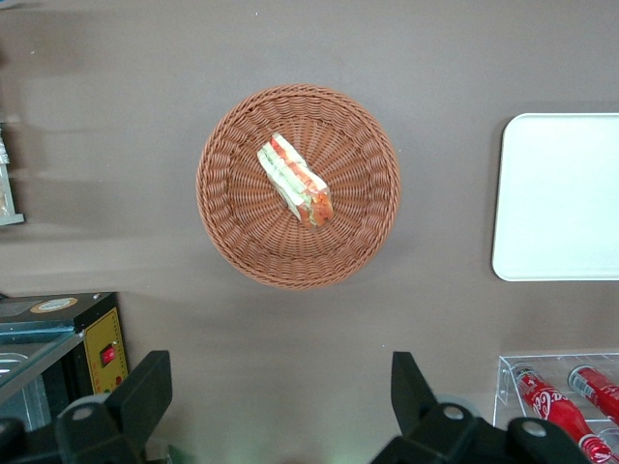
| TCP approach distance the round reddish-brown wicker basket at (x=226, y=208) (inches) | 16.7 |
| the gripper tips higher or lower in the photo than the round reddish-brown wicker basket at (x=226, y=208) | lower |
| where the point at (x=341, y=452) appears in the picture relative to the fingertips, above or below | below |
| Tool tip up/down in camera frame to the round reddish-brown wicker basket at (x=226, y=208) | up |
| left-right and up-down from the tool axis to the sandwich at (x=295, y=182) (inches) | 0.3 left, 2.7 up |
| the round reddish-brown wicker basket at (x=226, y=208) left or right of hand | left |
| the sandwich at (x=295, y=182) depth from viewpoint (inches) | 18.9 |
